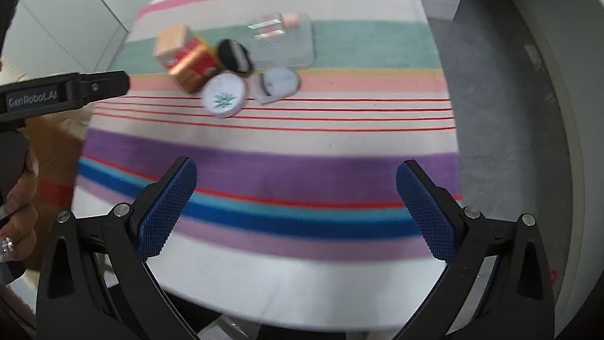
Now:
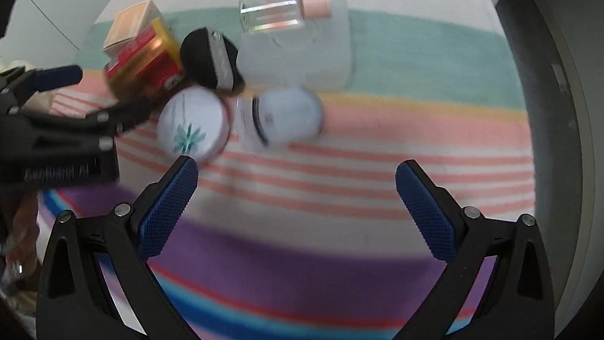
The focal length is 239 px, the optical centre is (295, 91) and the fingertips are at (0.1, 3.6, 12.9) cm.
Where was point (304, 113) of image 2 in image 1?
[289, 80]
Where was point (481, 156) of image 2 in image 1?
[405, 98]
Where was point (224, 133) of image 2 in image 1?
[244, 96]
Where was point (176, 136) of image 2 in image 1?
[216, 100]
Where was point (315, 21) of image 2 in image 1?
[291, 30]
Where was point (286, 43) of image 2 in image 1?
[275, 43]
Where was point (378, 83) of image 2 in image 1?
[331, 61]
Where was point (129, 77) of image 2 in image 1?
[186, 68]
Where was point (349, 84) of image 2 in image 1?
[313, 63]
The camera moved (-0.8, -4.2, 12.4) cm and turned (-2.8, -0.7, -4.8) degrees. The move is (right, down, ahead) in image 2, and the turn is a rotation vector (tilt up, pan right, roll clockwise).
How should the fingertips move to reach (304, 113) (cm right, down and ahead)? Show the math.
In image 1: (289, 80)
Lens distortion: small
With the camera's turn undone = (289, 80) rotated by (2.8, 0.7, 4.8) degrees = (293, 68)
Shift in y = 68 − 113 = -45 px
Pixels from centre = 68 − 91 = -23 px
Depth = (focal length × move down − pixels from centre × move ahead) / shift = (239 × (-4.2) − (-23) × 12.4) / (-45) = (-1003.8 − (-285.2)) / (-45) = -718.6 / (-45) = 16.0 cm
Right of the camera = (x − centre x) × depth / focal length = (304 − 295) × 16.0 / 239 = 0.6 cm
Down from the camera = (y − centre y) × depth / focal length = (113 − 91) × 16.0 / 239 = 1.5 cm
Offset = (right, down, depth) − fingertips = (0.6, 1.5, 16.0) − (0.1, 3.6, 12.9) = (0.5, -2.1, 3.1) cm
Between the fingers? no
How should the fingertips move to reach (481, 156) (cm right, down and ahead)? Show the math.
In image 1: (405, 98)
Lens distortion: too large to triangulate
Depth ≈ 12.9 cm
Right of the camera ≈ 13.5 cm
Down from the camera ≈ 4.7 cm
Offset = (right, down, depth) − fingertips = (13.5, 4.7, 12.9) − (0.1, 3.6, 12.9) = (13.4, 1.1, 0.0) cm
Between the fingers? no
